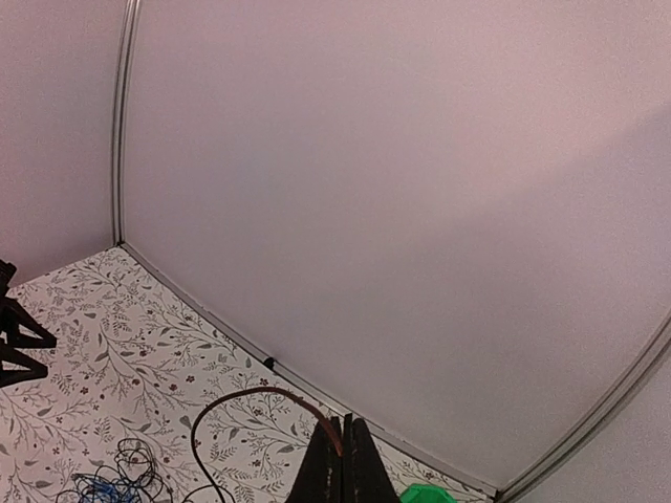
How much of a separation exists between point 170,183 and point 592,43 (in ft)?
2.699

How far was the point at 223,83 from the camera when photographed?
0.584 metres

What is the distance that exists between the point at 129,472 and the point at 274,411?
0.946ft

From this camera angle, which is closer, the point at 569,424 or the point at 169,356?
the point at 569,424

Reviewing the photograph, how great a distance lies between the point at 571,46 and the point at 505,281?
31.8 centimetres

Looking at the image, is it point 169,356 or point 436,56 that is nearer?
point 436,56

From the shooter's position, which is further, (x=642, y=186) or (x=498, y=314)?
(x=498, y=314)

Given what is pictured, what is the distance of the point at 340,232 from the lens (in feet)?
1.833

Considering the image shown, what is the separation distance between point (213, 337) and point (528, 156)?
68.3 centimetres

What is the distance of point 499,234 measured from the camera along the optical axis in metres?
0.436

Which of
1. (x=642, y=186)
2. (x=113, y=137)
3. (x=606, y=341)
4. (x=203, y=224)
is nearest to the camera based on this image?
(x=642, y=186)

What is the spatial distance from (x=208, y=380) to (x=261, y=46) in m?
0.615

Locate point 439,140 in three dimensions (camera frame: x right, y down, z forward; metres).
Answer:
(0.134, -0.141, 0.439)

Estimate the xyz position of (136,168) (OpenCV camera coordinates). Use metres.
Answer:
(-0.513, -0.209, 0.806)

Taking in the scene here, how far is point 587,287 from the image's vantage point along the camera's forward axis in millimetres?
391

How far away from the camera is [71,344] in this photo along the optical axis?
0.579 meters

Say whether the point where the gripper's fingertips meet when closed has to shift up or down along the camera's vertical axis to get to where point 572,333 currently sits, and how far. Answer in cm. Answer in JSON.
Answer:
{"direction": "down", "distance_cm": 6.6}

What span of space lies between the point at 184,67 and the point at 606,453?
1.000 m

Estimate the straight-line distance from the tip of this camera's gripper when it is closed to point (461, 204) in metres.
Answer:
0.409

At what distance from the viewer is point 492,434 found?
53.0 cm

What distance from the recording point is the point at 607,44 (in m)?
0.288

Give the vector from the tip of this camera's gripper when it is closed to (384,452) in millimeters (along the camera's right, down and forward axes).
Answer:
(87, 323, 494)

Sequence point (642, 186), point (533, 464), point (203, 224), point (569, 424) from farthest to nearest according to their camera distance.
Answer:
point (203, 224) > point (533, 464) > point (569, 424) > point (642, 186)

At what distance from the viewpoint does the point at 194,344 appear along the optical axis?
698mm

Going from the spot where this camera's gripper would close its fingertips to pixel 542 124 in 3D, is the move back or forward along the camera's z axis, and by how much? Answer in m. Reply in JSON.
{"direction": "forward", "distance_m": 0.272}

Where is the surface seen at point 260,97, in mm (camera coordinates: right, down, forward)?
(-128, -255, 556)

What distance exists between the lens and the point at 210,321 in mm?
780
